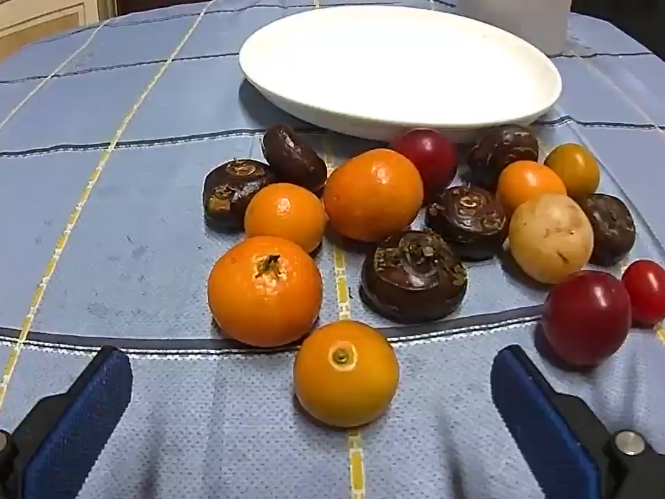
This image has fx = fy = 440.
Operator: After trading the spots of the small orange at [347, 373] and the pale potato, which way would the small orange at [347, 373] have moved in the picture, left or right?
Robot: right
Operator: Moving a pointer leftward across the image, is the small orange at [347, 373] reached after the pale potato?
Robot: yes
